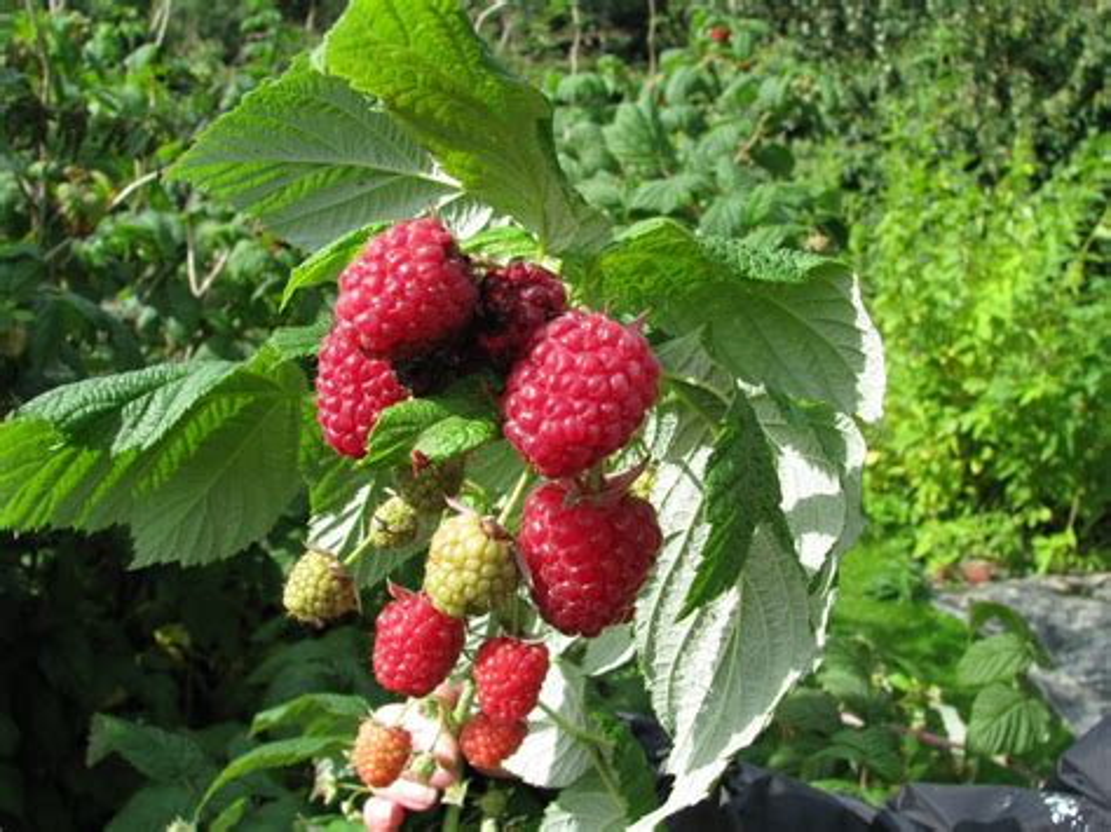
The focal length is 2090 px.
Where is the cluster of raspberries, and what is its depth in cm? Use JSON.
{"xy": [540, 420], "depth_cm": 28.5}
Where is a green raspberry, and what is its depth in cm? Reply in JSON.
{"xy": [469, 565], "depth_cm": 30.6}
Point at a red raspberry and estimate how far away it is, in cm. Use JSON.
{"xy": [580, 392], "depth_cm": 28.2}
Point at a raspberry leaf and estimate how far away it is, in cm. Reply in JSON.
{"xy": [753, 610], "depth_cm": 32.3}
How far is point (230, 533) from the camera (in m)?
0.364
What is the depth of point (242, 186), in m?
0.345
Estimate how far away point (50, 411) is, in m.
0.325
